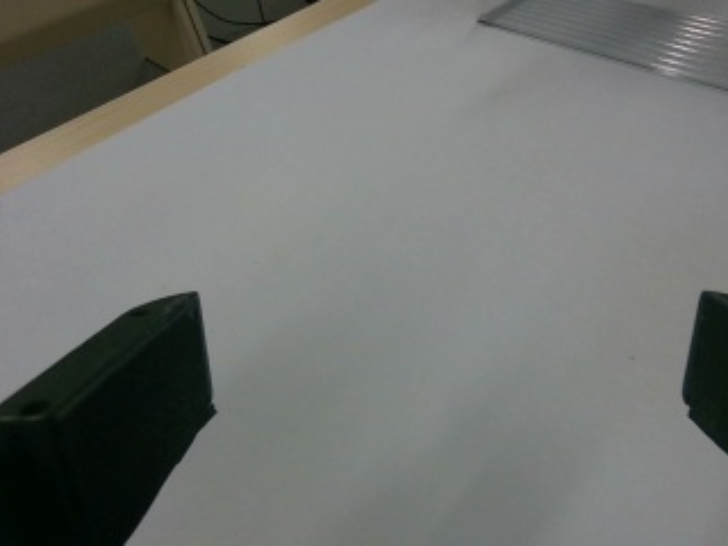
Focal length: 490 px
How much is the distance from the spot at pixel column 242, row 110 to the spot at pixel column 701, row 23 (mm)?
359 mm
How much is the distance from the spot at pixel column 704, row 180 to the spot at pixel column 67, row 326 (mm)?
338 mm
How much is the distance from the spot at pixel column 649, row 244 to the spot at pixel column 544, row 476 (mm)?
131 mm
